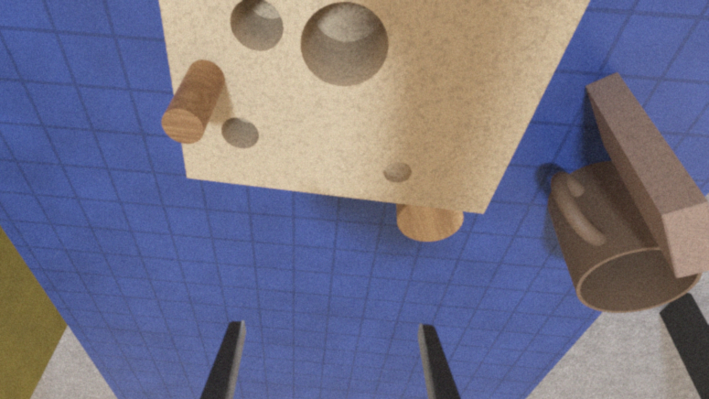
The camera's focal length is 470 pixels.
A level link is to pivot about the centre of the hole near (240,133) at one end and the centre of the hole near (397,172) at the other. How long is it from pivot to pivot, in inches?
3
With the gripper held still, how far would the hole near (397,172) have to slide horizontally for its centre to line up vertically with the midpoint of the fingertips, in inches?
2
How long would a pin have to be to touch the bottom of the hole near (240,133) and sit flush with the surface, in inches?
1
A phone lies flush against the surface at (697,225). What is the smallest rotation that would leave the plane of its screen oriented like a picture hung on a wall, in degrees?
90
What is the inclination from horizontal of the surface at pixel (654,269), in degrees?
90
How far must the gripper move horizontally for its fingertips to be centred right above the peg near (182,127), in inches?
3
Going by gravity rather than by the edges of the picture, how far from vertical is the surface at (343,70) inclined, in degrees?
0
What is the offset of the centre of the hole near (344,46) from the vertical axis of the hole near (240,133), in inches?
3
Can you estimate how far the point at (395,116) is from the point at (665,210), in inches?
5
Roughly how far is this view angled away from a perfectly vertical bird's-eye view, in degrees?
44
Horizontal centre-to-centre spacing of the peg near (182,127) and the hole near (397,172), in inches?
4
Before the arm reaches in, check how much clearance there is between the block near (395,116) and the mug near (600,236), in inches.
2
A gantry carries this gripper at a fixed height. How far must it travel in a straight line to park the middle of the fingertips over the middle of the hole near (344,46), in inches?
1
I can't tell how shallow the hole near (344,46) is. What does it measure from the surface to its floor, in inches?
2
